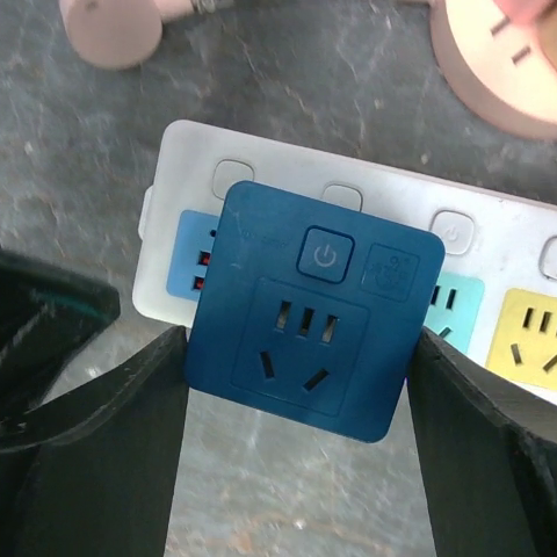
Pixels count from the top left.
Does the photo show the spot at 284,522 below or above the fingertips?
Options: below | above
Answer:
below
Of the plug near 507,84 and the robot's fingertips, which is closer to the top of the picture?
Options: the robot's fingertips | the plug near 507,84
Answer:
the plug near 507,84
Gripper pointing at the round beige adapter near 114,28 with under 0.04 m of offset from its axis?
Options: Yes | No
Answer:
No
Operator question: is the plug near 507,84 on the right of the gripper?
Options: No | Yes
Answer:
Yes
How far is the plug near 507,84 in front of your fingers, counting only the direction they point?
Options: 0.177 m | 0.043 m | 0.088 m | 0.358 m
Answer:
0.088 m
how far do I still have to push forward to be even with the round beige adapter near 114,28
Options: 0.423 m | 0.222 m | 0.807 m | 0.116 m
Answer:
0.116 m
